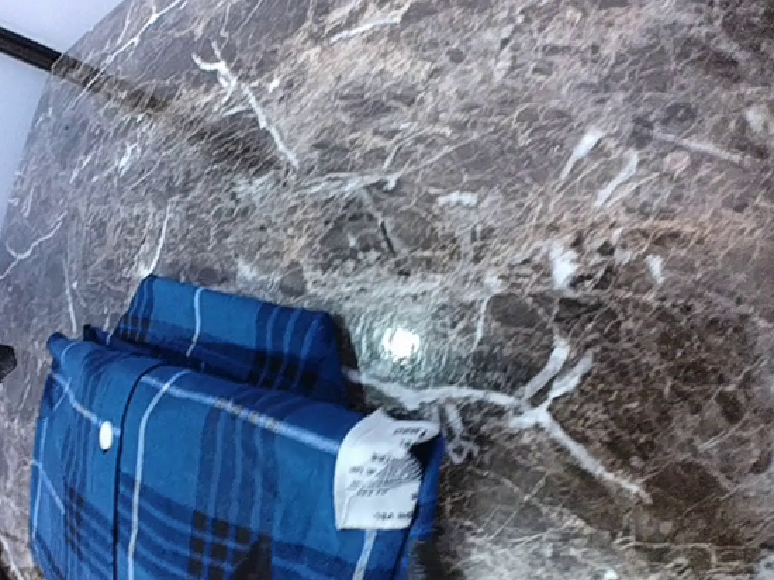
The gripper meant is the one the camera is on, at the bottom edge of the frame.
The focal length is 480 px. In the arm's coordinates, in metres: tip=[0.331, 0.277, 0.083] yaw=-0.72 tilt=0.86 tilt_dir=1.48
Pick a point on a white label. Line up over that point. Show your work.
White label: at (379, 470)
Where the gripper would land: (440, 516)
Error right in the image ≈ -0.011 m
Error up in the image ≈ 0.017 m
Image right, in the arm's axes = (cos(yaw), sin(yaw)) = (cos(-0.72), sin(-0.72)) = (0.752, -0.659)
Image up, in the arm's axes = (-sin(yaw), cos(yaw)) = (0.659, 0.752)
Move = error right × image right + error up × image up = -0.011 × (0.752, -0.659) + 0.017 × (0.659, 0.752) = (0.003, 0.020) m
New position = tip + move = (0.331, 0.277) + (0.003, 0.020) = (0.334, 0.297) m
Distance to move = √(0.003² + 0.020²) = 0.02022 m
Lined up before moving (within 0.02 m)? 0.02022 ≥ 0.02, so no
